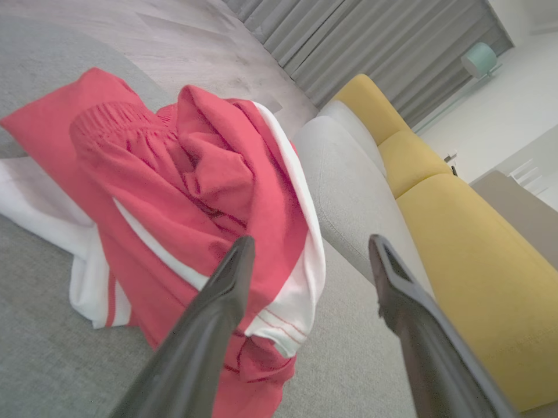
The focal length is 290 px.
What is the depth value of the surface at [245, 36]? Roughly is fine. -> 287 cm
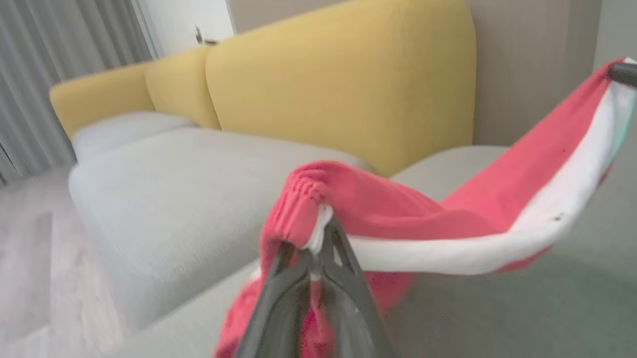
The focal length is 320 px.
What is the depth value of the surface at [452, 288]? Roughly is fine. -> 29 cm
